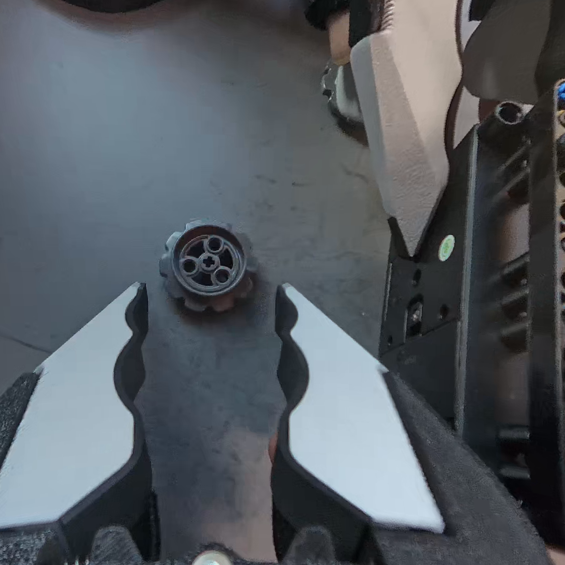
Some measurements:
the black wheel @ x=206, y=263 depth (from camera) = 15.8cm
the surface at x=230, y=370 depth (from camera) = 15.6cm
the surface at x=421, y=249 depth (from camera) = 13.8cm
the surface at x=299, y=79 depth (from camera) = 20.5cm
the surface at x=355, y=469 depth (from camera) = 7.0cm
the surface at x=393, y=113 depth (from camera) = 11.9cm
